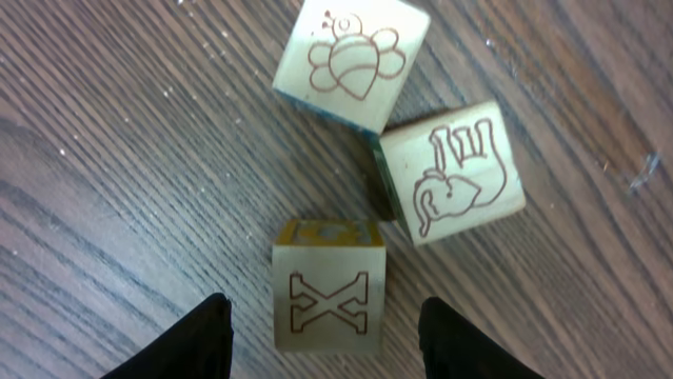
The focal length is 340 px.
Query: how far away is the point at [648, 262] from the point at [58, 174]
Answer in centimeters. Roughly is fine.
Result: I get 21 centimeters.
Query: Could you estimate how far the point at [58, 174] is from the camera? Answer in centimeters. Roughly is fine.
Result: About 12 centimeters.
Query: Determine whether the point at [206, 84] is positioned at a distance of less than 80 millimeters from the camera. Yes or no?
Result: No.
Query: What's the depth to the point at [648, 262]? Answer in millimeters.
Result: Looks like 120 millimeters.
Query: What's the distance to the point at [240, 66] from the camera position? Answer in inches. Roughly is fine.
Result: Roughly 4 inches from the viewpoint.
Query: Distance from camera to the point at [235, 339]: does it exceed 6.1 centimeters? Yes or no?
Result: Yes.
